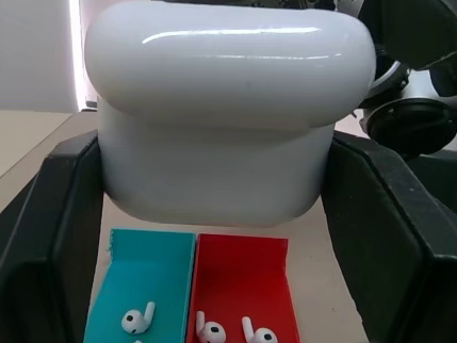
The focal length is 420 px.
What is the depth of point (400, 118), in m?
0.32
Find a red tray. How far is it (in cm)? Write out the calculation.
Location: (224, 263)
Opposite edges: (191, 297), (290, 297)
Span in the image = 290 - 191 = 99 px
Physical span ≈ 7.2 cm
Depth = focal length * physical span / span in the image = 420 * 7.2 / 99 = 30.5 cm
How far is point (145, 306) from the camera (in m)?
0.30
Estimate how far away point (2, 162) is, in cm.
55.9
